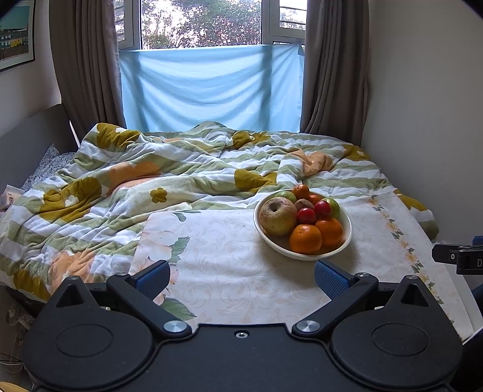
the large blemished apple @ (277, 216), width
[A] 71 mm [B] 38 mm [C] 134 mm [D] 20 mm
[A] 71 mm
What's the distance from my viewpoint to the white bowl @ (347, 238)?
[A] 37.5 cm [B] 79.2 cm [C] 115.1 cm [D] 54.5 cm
[A] 37.5 cm
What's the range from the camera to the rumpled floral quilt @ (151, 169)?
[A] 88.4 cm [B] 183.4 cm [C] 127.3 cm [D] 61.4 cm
[A] 88.4 cm
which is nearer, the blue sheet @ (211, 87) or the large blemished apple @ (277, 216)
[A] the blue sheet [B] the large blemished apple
[B] the large blemished apple
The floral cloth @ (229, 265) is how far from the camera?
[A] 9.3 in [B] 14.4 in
[B] 14.4 in
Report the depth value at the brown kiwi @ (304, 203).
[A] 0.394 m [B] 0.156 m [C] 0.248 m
[A] 0.394 m
